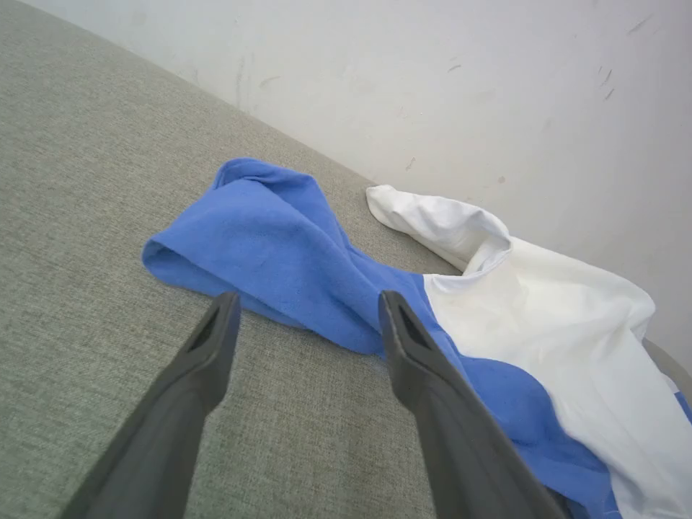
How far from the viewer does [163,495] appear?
0.06 meters

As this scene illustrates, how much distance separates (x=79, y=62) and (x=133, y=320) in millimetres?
246

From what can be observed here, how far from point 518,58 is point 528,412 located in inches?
15.95

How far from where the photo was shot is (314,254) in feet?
0.53

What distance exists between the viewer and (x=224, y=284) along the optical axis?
169 mm

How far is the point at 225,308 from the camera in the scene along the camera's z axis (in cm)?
9.4

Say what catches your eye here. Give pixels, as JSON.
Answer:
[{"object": "garment", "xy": [555, 339]}]

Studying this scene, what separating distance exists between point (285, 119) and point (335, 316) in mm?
399

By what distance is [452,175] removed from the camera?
20.77 inches

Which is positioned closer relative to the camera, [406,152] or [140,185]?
[140,185]

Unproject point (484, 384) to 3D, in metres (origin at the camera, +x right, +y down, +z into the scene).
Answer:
(0.073, 0.066, 0.195)

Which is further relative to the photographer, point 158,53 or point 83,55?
point 158,53

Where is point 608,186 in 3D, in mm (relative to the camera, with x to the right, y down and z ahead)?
(369, -103, 516)

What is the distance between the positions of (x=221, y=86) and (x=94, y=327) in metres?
0.43

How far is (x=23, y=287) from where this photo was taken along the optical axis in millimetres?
136

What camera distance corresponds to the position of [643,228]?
0.56 m

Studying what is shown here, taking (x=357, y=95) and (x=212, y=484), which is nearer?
(x=212, y=484)

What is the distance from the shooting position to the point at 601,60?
0.41m
